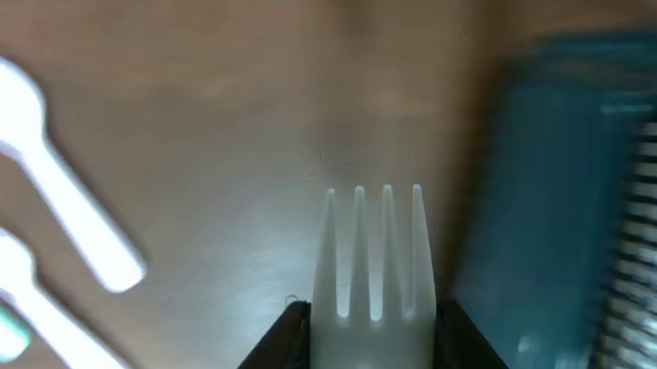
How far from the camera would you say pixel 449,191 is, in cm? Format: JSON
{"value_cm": 29.6}
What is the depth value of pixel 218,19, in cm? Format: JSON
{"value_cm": 28.3}
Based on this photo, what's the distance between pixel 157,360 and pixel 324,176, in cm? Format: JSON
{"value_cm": 17.1}
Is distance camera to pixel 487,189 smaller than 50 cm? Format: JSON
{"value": true}
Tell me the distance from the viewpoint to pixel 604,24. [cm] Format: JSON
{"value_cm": 27.7}
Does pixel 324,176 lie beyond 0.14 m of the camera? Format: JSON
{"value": true}
